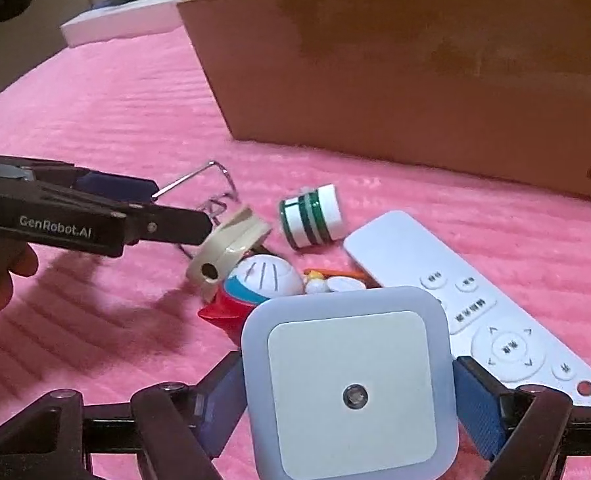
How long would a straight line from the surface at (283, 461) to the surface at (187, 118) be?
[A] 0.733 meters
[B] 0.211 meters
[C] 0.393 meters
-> C
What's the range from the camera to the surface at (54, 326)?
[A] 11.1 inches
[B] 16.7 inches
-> A
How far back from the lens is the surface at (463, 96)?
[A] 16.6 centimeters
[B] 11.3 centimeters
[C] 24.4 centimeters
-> C
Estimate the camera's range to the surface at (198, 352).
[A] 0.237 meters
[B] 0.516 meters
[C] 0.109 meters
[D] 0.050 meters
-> A
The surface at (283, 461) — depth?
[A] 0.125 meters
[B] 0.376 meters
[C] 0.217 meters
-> A
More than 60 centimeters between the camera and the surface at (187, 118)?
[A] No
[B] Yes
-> A
